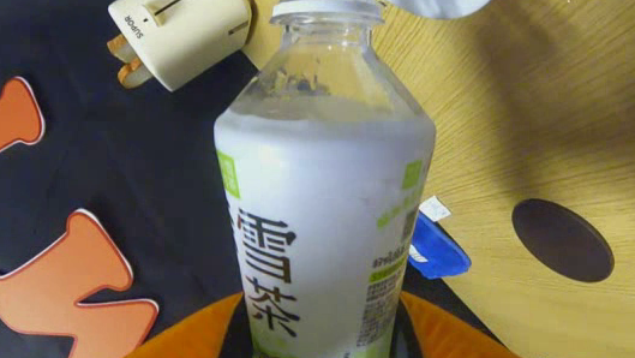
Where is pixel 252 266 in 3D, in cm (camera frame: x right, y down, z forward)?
(-1.6, 2.5, 9.2)

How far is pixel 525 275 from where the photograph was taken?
0.352 m

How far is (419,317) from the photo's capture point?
12.0 centimetres

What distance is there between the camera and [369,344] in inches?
3.97

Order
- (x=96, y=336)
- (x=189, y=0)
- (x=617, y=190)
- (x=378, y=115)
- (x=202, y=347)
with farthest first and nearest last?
(x=96, y=336), (x=189, y=0), (x=617, y=190), (x=202, y=347), (x=378, y=115)

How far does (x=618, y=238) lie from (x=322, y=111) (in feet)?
0.692

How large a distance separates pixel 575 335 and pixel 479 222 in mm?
223

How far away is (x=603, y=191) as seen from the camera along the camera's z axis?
163 millimetres

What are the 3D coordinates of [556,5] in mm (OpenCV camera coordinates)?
(90, -70, 108)

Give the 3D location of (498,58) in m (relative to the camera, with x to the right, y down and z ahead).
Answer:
(0.088, -0.064, 0.162)

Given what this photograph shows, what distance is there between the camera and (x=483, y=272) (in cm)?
45.9

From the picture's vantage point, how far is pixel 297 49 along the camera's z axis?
0.086 metres

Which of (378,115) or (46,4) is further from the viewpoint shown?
(46,4)

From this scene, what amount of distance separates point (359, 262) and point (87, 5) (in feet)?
2.302

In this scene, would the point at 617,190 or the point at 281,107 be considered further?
the point at 617,190

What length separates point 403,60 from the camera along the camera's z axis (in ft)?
0.787

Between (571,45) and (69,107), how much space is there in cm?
64.7

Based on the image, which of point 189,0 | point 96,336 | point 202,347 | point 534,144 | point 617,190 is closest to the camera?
point 202,347

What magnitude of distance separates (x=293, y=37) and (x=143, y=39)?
343 millimetres

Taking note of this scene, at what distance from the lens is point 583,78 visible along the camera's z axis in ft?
0.411

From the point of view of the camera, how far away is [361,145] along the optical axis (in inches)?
2.93

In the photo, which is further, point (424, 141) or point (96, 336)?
point (96, 336)

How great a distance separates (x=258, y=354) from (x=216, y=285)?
43.5 centimetres
